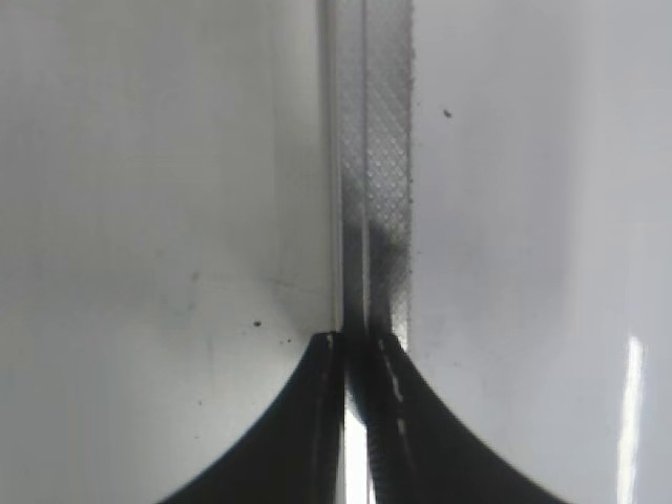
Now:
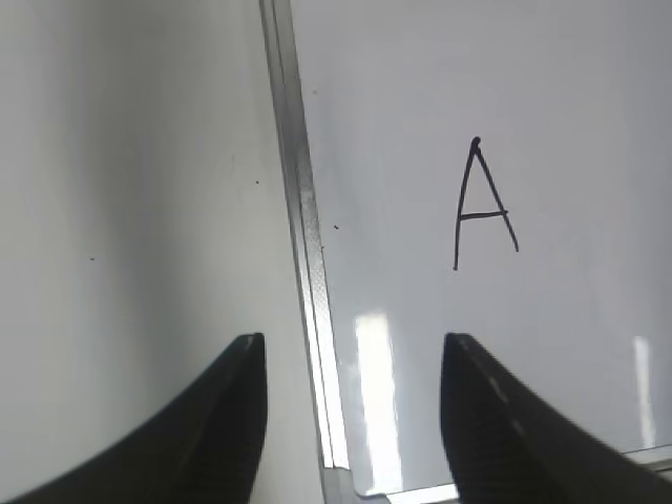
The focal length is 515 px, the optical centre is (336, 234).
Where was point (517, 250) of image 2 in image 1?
out of view
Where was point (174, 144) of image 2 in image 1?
[49, 201]
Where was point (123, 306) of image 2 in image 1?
out of view
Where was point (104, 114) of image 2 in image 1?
out of view
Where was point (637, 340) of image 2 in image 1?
out of view
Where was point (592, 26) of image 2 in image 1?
out of view
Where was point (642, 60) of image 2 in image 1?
out of view
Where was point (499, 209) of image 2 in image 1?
out of view
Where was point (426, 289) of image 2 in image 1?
out of view
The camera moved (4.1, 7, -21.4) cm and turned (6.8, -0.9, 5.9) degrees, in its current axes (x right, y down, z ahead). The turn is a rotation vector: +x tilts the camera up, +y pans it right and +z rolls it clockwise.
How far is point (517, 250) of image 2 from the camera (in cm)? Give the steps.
In image 1: out of view, so can't triangulate
Depth ~ 35.3 cm
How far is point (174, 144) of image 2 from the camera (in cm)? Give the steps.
In image 1: (49, 201)
Lens distortion: small
Corrected for the turn = (49, 201) rotated by (-6.8, 0.9, -5.9) degrees = (60, 291)
Parallax in y = 291 - 144 = 147 px
Pixels from centre = 291 - 234 = 57 px
Depth = (focal length * move down - pixels from centre * move ahead) / parallax = (515 * 7 - 57 * (-21.4)) / 147 = (3605 - (-1219.8)) / 147 = 4824.8 / 147 = 32.8 cm
